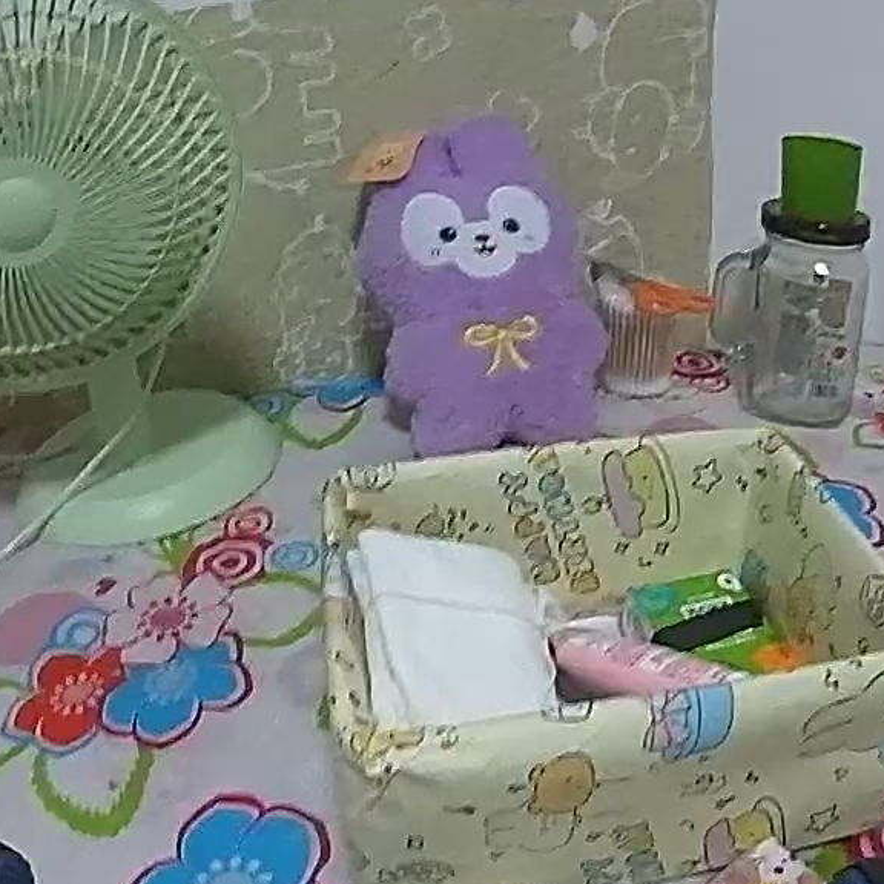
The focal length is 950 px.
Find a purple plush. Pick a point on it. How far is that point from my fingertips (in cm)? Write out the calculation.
Where the fingertips would meet: at (418, 827), depth ≈ 13.1 cm
Purple plush: at (487, 283), depth ≈ 54.7 cm
Ahead = object depth - fingertip depth = 54.7 - 13.1 = 41.6 cm
Right of the fingertips ≈ 4.0 cm
Down from the fingertips ≈ -21.4 cm
Distance = sqrt(ahead^2 + right^2 + down^2) = sqrt(41.6^2 + 4.0^2 + (-21.4)^2) = 47.0 cm
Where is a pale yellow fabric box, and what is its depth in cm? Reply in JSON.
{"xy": [628, 812], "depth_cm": 28.4}
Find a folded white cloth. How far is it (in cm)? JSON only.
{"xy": [450, 620], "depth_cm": 31.3}
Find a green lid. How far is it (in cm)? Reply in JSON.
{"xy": [821, 181], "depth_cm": 50.6}
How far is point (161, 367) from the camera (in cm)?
67.6
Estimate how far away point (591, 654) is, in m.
0.365
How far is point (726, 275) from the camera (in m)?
0.576
